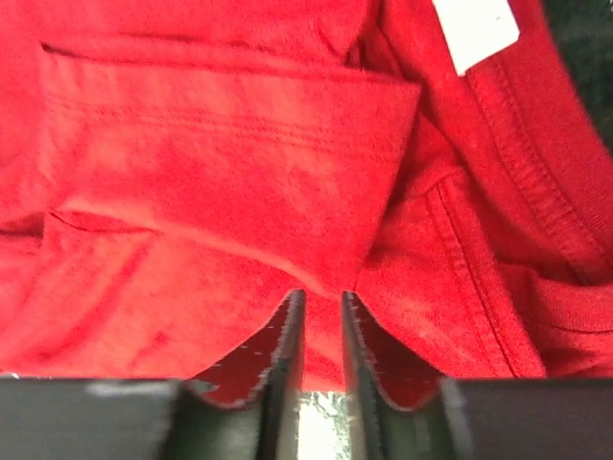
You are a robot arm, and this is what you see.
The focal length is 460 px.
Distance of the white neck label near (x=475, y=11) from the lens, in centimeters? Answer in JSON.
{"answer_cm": 13.3}
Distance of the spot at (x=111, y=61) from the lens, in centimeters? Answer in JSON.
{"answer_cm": 20.5}
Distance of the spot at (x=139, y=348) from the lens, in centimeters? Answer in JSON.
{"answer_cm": 27.2}
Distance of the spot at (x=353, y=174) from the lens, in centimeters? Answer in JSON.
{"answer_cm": 16.0}
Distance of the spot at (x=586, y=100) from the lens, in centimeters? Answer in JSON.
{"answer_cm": 13.3}
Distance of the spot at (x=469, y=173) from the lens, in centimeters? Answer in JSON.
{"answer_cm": 15.2}
